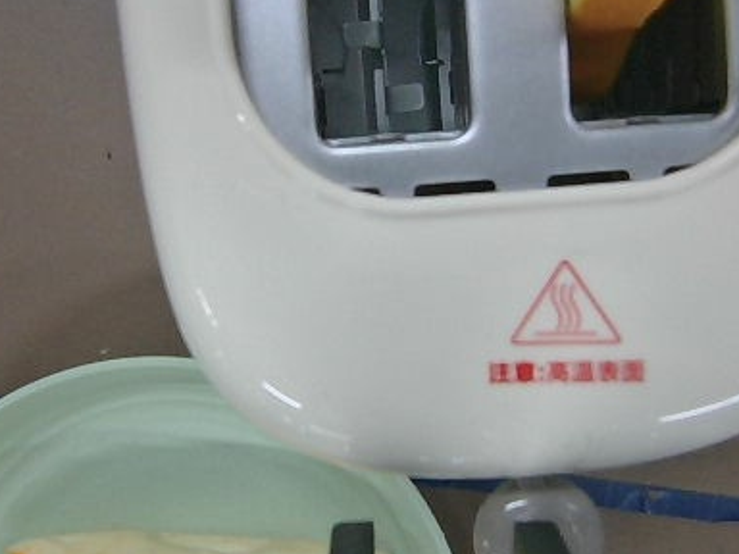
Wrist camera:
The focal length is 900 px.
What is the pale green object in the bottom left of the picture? A plate
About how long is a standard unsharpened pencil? About 19 centimetres
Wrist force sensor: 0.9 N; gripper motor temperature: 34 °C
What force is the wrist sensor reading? The wrist force sensor is reading 0.9 N.
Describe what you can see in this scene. A cream-coloured toaster with a silver top and a red hot-surface warning sits on a brownish surface, with something yellow-orange visible in its right slot. A pale green plate holding something pale yellow is at the lower left, and two dark gripper tips show at the bottom edge.
quick q: the spot at pixel <60, 74> farther from cam than the round knob @ <497, 535>? (yes/no) yes
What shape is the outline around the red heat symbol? The outline is a triangle with its point at the top.
